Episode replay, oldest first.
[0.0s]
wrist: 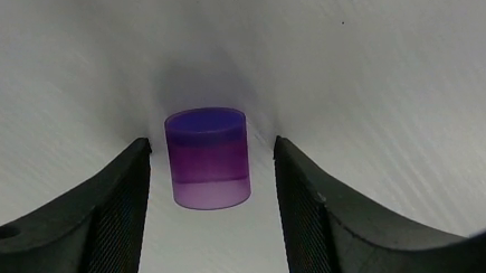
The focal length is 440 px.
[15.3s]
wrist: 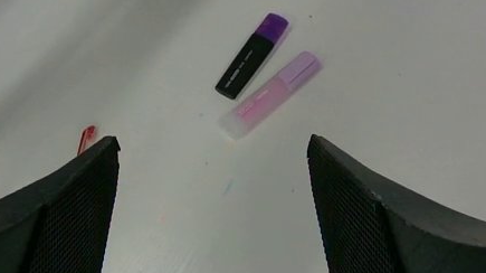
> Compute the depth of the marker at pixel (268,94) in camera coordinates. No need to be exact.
Around 419 millimetres.
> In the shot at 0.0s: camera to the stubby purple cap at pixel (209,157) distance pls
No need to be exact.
Around 137 millimetres.
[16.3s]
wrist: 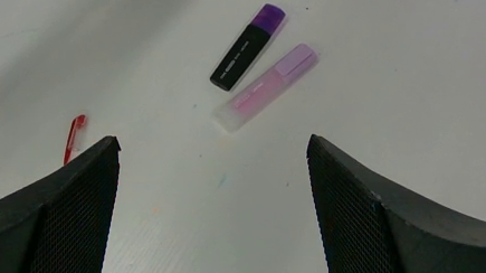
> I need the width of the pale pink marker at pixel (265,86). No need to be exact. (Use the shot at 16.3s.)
Around 25 millimetres.
